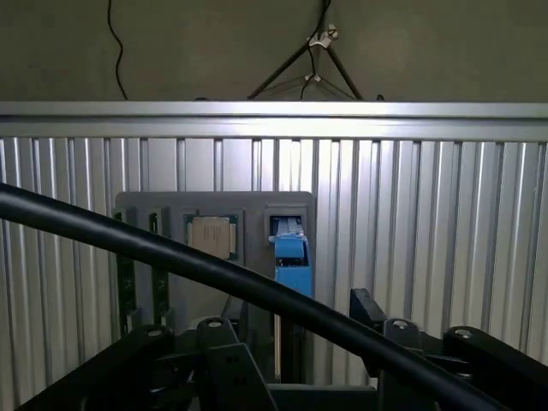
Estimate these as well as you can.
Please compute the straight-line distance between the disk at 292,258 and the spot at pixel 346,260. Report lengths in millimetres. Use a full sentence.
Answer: The estimated distance from the spot at pixel 346,260 to the disk at 292,258 is 170 mm.
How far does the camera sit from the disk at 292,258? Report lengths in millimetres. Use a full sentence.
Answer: The disk at 292,258 is at a depth of 193 mm.
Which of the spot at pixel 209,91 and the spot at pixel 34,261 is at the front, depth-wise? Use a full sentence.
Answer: In the comparison between the spot at pixel 209,91 and the spot at pixel 34,261, the closer to the camera is the spot at pixel 34,261.
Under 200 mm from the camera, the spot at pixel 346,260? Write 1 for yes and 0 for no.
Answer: 0
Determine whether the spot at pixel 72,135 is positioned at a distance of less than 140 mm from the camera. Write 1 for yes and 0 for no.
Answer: 0
